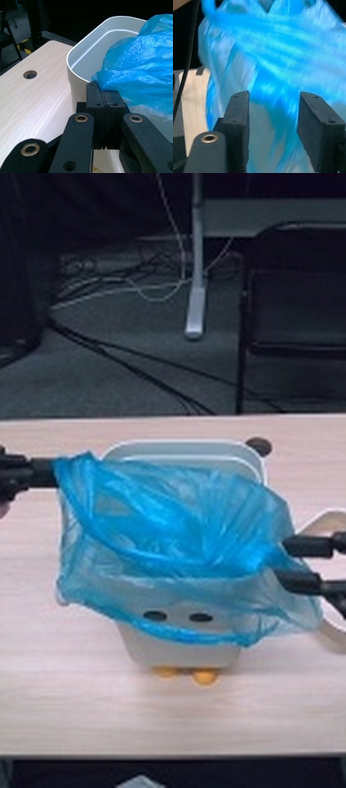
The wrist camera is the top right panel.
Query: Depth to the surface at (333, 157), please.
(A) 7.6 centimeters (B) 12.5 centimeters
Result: A
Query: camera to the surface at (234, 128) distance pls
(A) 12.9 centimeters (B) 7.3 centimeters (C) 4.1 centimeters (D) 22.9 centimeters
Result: B
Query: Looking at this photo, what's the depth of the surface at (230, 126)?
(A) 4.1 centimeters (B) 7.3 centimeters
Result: B
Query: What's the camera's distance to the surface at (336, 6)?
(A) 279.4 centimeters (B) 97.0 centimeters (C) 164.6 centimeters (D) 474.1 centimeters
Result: C
